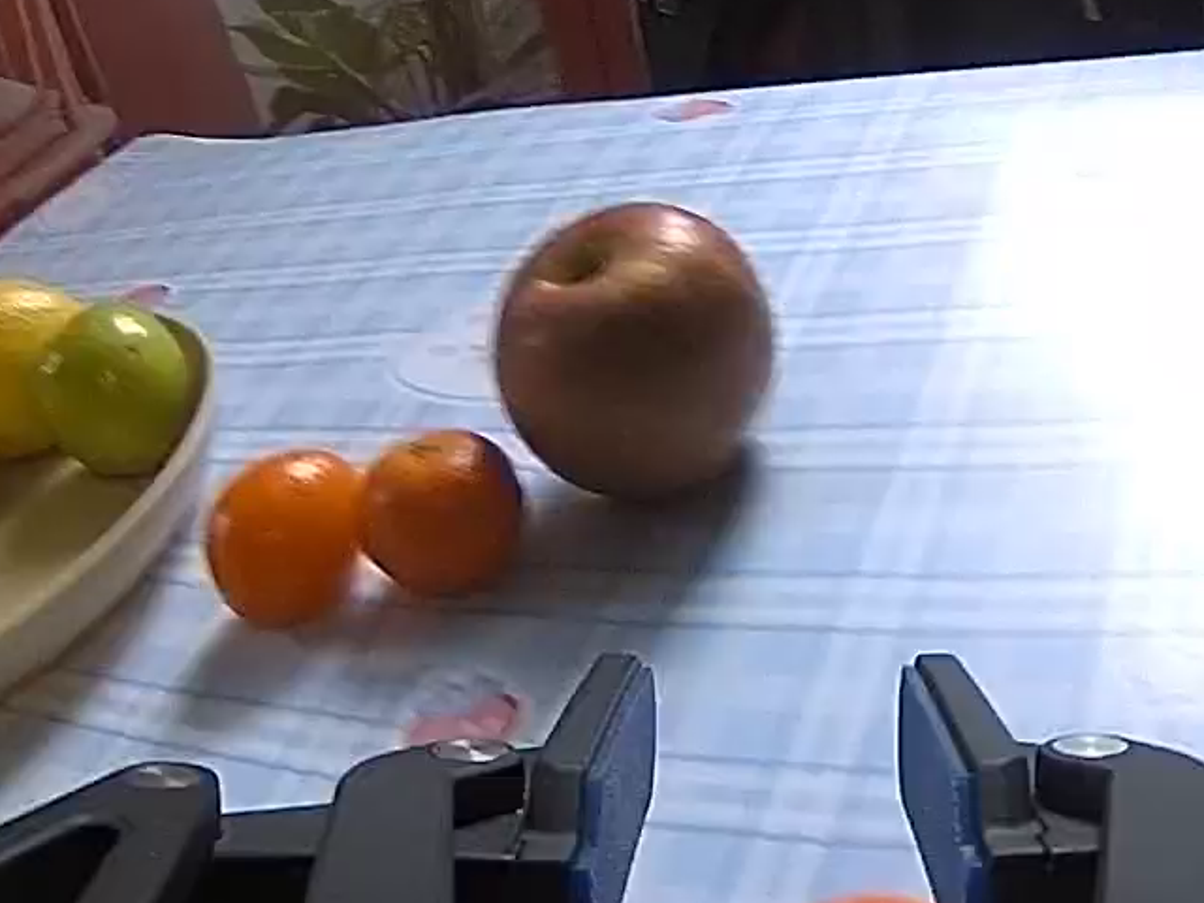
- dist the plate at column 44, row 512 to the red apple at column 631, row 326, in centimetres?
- I'd say 20.2 centimetres.
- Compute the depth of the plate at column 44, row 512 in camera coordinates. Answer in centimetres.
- 37.0 centimetres or so.
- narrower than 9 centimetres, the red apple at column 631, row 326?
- yes
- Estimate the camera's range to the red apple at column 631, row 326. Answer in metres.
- I'd say 0.292 metres.
